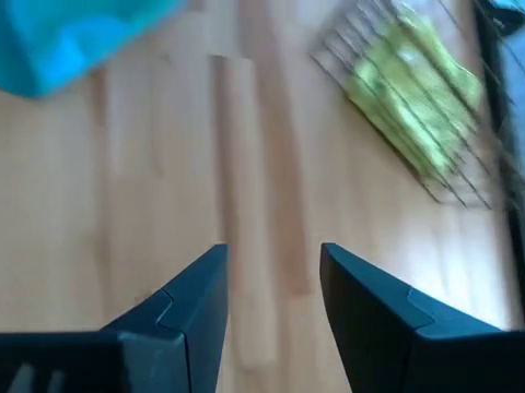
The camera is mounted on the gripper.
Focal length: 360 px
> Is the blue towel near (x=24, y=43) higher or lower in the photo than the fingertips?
The blue towel near (x=24, y=43) is higher in the photo.
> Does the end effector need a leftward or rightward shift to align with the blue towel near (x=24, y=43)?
Easy: left.
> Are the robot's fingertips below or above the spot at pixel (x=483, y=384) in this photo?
The robot's fingertips appear above the spot at pixel (x=483, y=384) in the photo.
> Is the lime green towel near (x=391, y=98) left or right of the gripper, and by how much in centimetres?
Roughly 14.6 centimetres right.
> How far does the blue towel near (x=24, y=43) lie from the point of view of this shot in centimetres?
Close to 24.3 centimetres.
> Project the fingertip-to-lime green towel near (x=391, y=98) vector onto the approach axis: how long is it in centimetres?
Close to 29.6 centimetres.
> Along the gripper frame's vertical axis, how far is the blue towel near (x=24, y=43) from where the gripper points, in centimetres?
The gripper should go 7.1 centimetres up.
